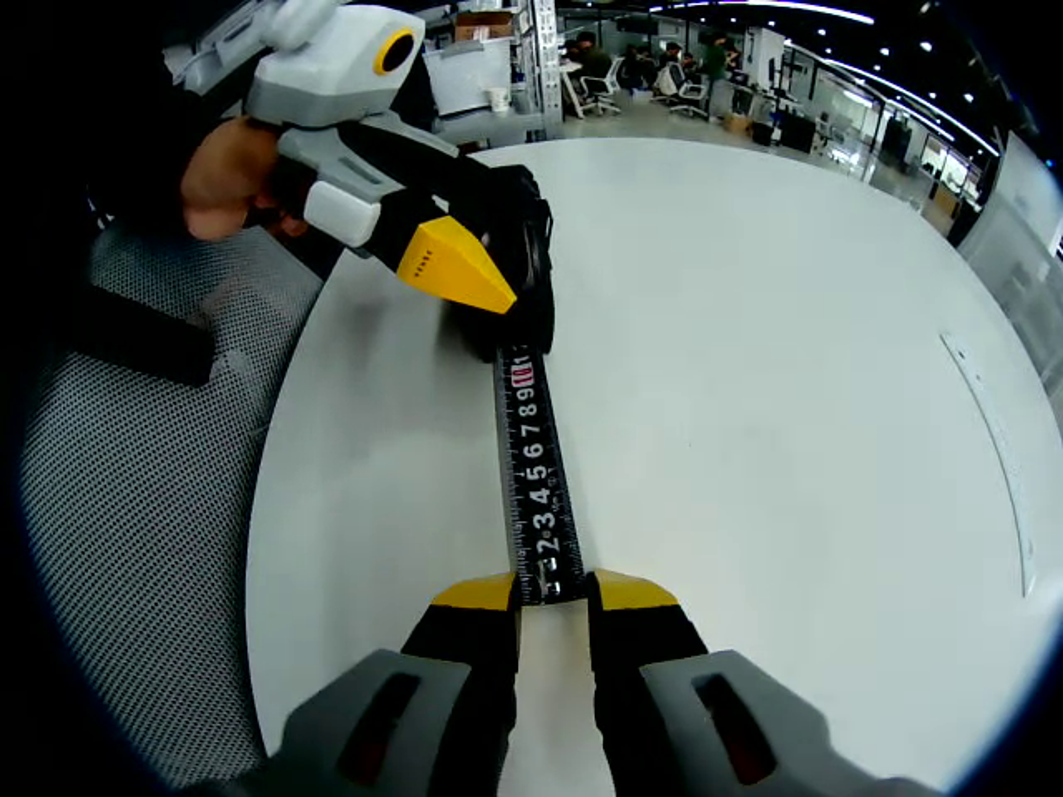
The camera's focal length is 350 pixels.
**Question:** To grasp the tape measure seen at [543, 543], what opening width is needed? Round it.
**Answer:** Approx. 2 cm

